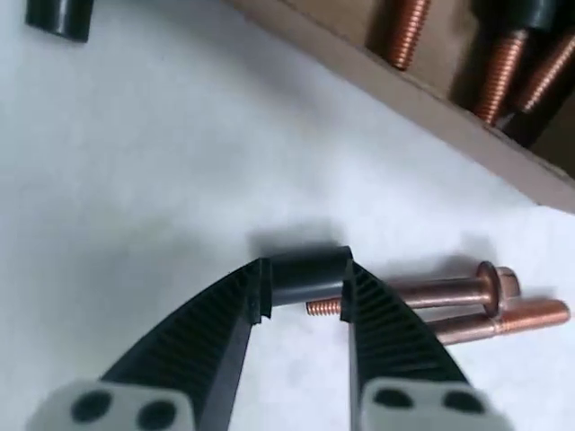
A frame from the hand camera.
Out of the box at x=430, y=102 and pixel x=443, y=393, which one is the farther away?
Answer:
box at x=430, y=102
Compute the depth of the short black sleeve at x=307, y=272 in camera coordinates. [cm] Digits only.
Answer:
13.7
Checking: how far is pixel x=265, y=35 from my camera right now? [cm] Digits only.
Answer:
13.2
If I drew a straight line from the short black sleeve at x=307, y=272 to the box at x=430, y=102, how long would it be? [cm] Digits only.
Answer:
6.6
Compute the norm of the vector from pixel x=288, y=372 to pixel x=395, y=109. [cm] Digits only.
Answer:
10.6
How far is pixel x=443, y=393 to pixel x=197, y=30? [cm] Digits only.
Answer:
12.4
